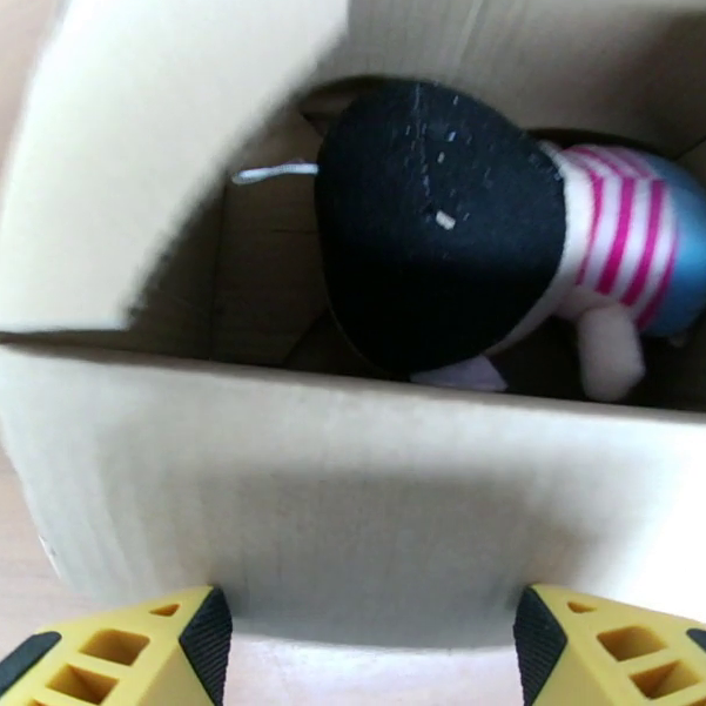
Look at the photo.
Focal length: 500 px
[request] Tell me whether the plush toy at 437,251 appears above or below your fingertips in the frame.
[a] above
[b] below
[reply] a
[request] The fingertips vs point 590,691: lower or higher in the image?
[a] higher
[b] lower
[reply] a
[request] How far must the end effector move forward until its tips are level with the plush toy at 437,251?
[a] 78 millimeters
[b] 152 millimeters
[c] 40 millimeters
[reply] a
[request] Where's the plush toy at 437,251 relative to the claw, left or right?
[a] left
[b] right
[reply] b
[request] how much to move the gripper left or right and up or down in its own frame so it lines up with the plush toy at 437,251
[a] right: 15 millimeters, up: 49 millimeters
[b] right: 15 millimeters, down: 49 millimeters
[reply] a
